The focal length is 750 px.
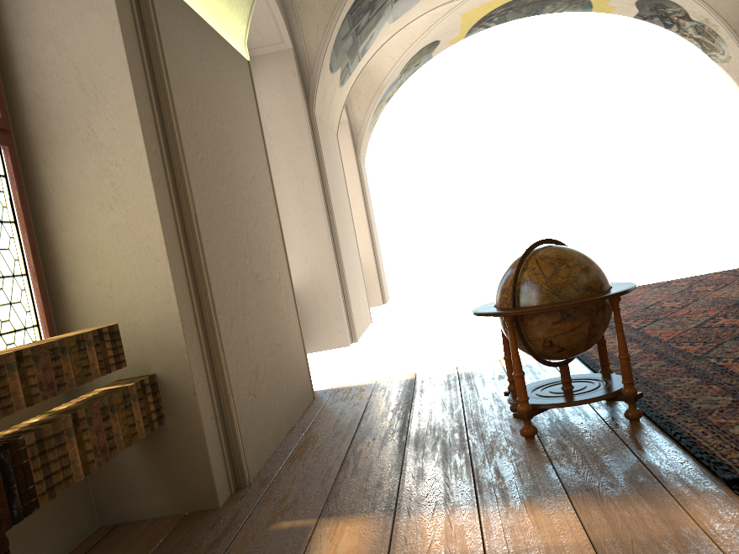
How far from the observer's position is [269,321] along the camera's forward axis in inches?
290

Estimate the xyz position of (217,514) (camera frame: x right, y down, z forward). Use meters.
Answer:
(-1.06, 1.65, 5.16)

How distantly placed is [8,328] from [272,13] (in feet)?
29.1

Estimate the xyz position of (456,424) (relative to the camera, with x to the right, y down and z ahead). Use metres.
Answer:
(0.75, 1.27, 6.36)

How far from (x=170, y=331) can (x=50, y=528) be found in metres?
1.47

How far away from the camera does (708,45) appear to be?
21.2 m

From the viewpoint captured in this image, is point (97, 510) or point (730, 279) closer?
point (97, 510)

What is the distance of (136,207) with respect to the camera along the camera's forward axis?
523 cm

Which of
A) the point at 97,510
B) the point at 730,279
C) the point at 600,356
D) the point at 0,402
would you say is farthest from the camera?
the point at 730,279

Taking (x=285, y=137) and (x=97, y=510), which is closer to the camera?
(x=97, y=510)

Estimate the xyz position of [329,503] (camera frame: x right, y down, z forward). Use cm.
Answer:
(-27, 151, 493)

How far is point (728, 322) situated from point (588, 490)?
5.17 m

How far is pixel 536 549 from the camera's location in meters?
3.65

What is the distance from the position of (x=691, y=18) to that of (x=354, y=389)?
16.7m

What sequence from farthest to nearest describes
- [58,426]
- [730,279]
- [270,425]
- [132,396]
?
[730,279] > [270,425] > [132,396] > [58,426]

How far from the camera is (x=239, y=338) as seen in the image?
20.5ft

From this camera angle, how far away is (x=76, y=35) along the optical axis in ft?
17.1

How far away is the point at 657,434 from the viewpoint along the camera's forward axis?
506 centimetres

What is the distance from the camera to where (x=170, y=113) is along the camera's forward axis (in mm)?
5606

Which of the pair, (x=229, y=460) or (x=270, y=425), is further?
(x=270, y=425)

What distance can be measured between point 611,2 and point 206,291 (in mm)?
18966

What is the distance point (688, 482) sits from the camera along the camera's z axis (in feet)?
13.5

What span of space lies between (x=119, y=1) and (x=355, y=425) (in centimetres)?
407
